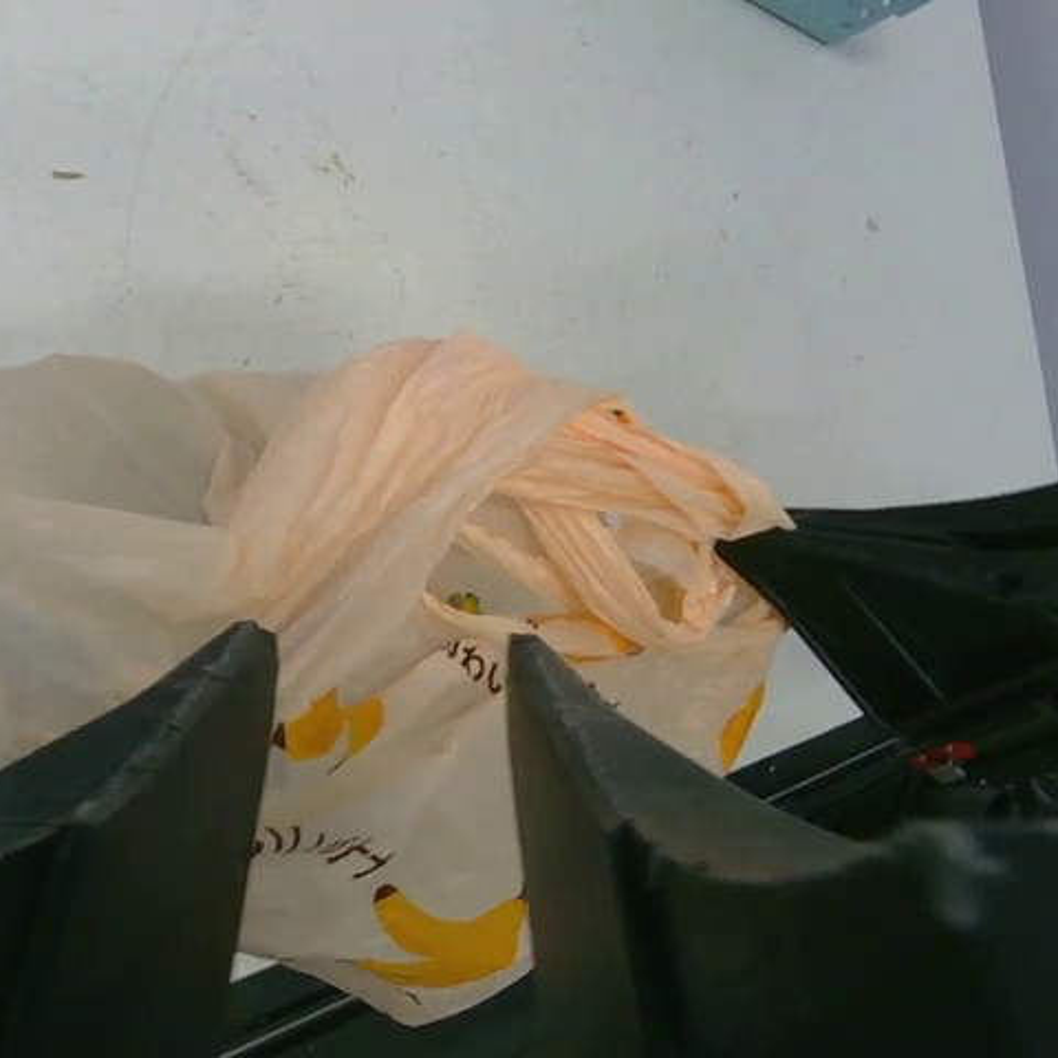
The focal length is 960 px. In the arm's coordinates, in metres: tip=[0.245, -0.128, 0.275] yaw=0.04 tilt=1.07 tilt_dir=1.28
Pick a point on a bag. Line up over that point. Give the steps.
Bag: pixel (69, 583)
Going straight down, the gripper lands at: (288, 645)
Gap right in the picture ≈ -0.037 m
Gap up in the picture ≈ 0.011 m
Picture right, in the arm's axes = (cos(yaw), sin(yaw)) = (cos(0.04), sin(0.04)) = (0.999, 0.040)
Picture up, in the arm's axes = (-sin(yaw), cos(yaw)) = (-0.040, 0.999)
Move = gap right × picture right + gap up × picture up = -0.037 × (0.999, 0.040) + 0.011 × (-0.040, 0.999) = (-0.037, 0.010) m
Goal = tip + move = (0.245, -0.128) + (-0.037, 0.010) = (0.208, -0.118) m
Length of the move = √((-0.037)² + 0.010²) = 0.038 m
Lined up before moving (within 0.02 m)? 0.038 ≥ 0.02, so no
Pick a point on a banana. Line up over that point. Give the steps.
Banana: pixel (472, 948)
Going straight down, the gripper lands at: (288, 645)
Gap right in the picture ≈ 0.075 m
Gap up in the picture ≈ -0.083 m
Picture right, in the arm's axes = (cos(yaw), sin(yaw)) = (cos(0.04), sin(0.04)) = (0.999, 0.040)
Picture up, in the arm's axes = (-sin(yaw), cos(yaw)) = (-0.040, 0.999)
Move = gap right × picture right + gap up × picture up = 0.075 × (0.999, 0.040) + (-0.083) × (-0.040, 0.999) = (0.078, -0.080) m
Goal = tip + move = (0.245, -0.128) + (0.078, -0.080) = (0.323, -0.208) m
Length of the move = √(0.078² + (-0.080)²) = 0.112 m
Lined up before moving (within 0.02 m)? 0.112 ≥ 0.02, so no
